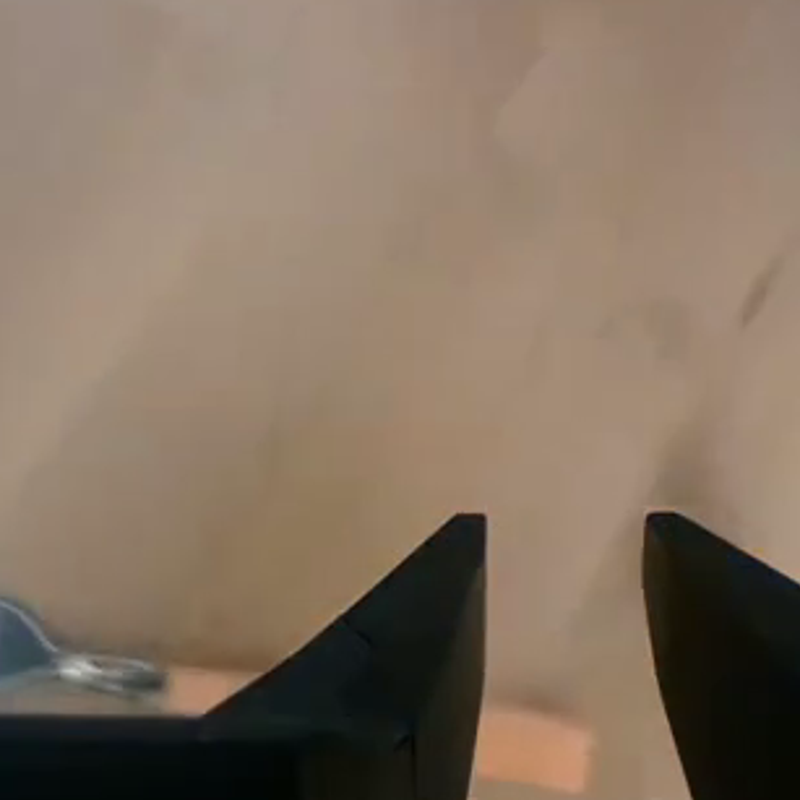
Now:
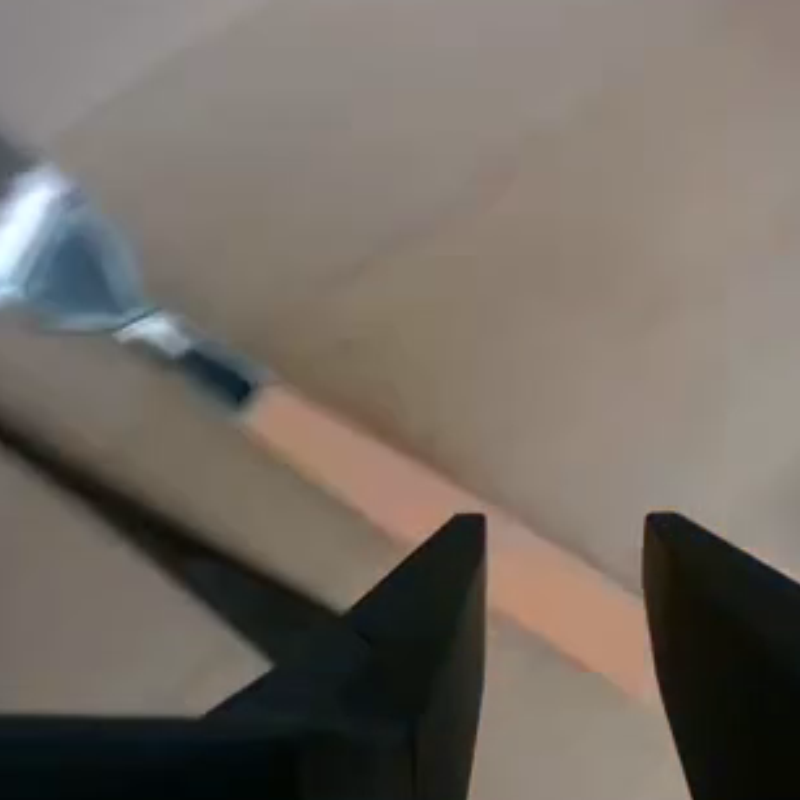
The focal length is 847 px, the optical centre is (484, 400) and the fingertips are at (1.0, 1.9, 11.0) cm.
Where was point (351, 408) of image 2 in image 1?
[239, 660]
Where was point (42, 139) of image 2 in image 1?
out of view
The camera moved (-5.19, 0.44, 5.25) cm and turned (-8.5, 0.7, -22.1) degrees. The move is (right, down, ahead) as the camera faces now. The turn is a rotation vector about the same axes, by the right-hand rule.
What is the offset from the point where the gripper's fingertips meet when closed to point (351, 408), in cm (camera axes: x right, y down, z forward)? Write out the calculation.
Match in image 1: (239, 660)
Lens distortion: small
Corrected for the turn = (239, 660) rotated by (8.5, -0.7, 22.1) degrees = (180, 422)
Shift in x = 180 − 351 = -171 px
Pixels from centre = 180 − 484 = -304 px
Depth = (focal length × move right − pixels from centre × move ahead) ÷ shift = (847 × (-5.19) − (-304) × 5.25) ÷ (-171) = (-4395.93 − (-1596)) ÷ (-171) = -2799.93 ÷ (-171) = 16.4 cm
Right of the camera = (x − centre x) × depth ÷ focal length = (351 − 484) × 16.4 ÷ 847 = -2.6 cm
Down from the camera = (y − centre y) × depth ÷ focal length = (408 − 400) × 16.4 ÷ 847 = 0.2 cm
Offset = (right, down, depth) − fingertips = (-2.6, 0.2, 16.4) − (1.0, 1.9, 11.0) = (-3.6, -1.7, 5.4) cm
If I closed now, would that point be between the fingertips? no
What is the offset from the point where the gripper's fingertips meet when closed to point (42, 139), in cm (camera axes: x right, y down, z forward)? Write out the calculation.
Match in image 1: out of view, so can't triangulate
Depth by eye ≈ 13.6 cm
Right of the camera = (x − centre x) × depth ÷ focal length = (42 − 484) × 13.6 ÷ 847 = -7.1 cm
Down from the camera = (y − centre y) × depth ÷ focal length = (139 − 400) × 13.6 ÷ 847 = -4.2 cm
Offset = (right, down, depth) − fingertips = (-7.1, -4.2, 13.6) − (1.0, 1.9, 11.0) = (-8.1, -6.1, 2.6) cm
If I closed now, would that point be between the fingertips? no
